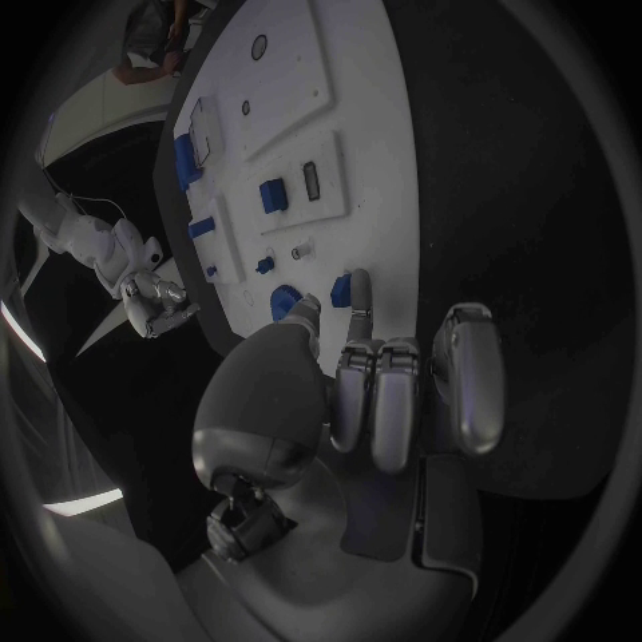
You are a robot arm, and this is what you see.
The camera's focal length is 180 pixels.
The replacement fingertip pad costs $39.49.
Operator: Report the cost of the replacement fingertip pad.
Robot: $39.49
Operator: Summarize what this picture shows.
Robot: A grey robotic hand reaches over a white table holding blue pieces and white boards, with another robot arm and a person in the background.
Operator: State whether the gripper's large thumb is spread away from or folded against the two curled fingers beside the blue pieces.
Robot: spread away
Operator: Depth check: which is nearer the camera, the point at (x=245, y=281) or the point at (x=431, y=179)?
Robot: The point at (x=431, y=179).
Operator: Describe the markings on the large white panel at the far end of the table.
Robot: It has dark-outlined round shapes on its plain white surface.
